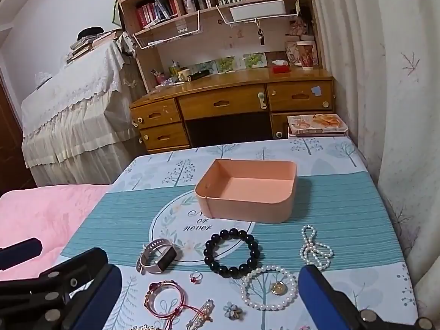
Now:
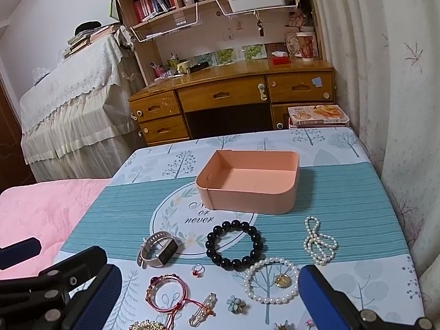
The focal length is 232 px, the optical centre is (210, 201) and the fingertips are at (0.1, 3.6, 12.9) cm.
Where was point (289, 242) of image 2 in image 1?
[286, 250]
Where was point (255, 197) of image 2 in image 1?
[253, 206]
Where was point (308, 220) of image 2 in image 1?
[305, 229]
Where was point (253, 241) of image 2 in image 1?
[250, 249]
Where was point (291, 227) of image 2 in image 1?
[288, 235]
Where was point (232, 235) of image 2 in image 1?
[230, 243]
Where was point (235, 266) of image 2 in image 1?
[232, 273]
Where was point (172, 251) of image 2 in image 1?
[171, 258]
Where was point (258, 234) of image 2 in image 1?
[255, 243]
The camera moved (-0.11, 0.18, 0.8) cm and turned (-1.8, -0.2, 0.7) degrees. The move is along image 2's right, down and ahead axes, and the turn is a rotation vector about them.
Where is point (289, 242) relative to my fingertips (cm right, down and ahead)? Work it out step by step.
In image 1: (286, 250)
Lens distortion: small
With the camera's turn undone = (286, 250) rotated by (1.8, 0.2, -0.7) degrees = (287, 242)
Disparity in x = 287 - 289 = -2 px, too small to triangulate
Depth ≈ 32.5 cm
Right of the camera ≈ 11.8 cm
Down from the camera ≈ 6.1 cm
From the fingertips = (right, down, depth) - fingertips = (11.8, 6.1, 32.5) - (0.1, 3.6, 12.9) = (11.7, 2.5, 19.6) cm
Would closing now pinch that exact spot? no
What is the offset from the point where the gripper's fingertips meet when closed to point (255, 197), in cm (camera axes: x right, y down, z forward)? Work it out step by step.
In image 1: (253, 206)
Lens distortion: small
With the camera's turn undone = (253, 206) rotated by (1.8, 0.2, -0.7) degrees = (254, 198)
Disparity in x = 254 - 255 = -1 px, too small to triangulate
Depth ≈ 36.5 cm
Right of the camera ≈ 7.2 cm
Down from the camera ≈ -0.5 cm
From the fingertips = (right, down, depth) - fingertips = (7.2, -0.5, 36.5) - (0.1, 3.6, 12.9) = (7.1, -4.1, 23.6) cm
Would closing now pinch that exact spot? no
